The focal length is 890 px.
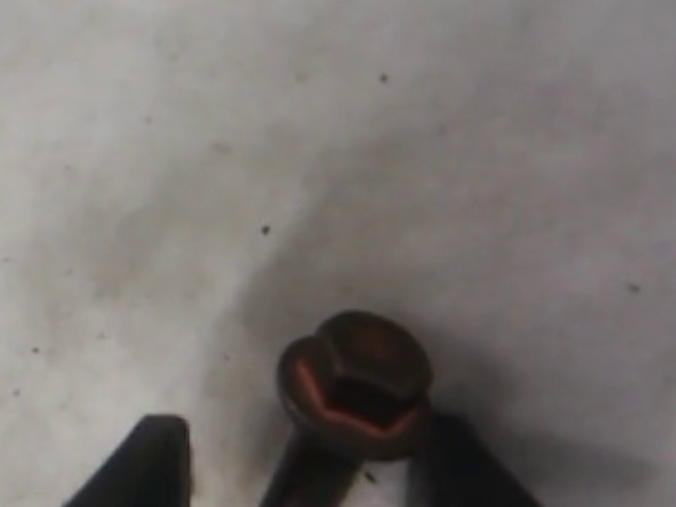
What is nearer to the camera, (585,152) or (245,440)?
(585,152)

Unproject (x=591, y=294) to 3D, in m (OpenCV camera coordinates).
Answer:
(0.030, 0.005, 0.107)

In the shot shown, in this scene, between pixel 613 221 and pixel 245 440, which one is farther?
pixel 245 440

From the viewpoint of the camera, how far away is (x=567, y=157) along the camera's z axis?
10.3cm

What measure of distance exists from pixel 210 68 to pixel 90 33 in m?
0.018

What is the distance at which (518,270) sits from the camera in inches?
4.29

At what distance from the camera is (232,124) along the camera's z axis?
0.116m

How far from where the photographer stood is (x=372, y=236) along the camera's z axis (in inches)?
4.48

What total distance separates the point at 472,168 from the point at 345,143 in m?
0.016

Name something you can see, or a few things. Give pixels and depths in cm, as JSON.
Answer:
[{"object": "bolt", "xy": [323, 476], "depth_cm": 11.9}]

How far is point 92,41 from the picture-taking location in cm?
11.9

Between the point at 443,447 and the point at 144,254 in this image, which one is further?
the point at 144,254

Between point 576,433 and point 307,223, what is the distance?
0.043 metres

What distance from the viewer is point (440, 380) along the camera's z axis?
0.383 feet

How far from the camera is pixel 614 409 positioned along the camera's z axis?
11.0cm

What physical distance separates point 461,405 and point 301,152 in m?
0.039

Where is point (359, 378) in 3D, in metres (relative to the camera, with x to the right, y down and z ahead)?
(0.003, 0.015, 0.106)

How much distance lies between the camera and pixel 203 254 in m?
0.123
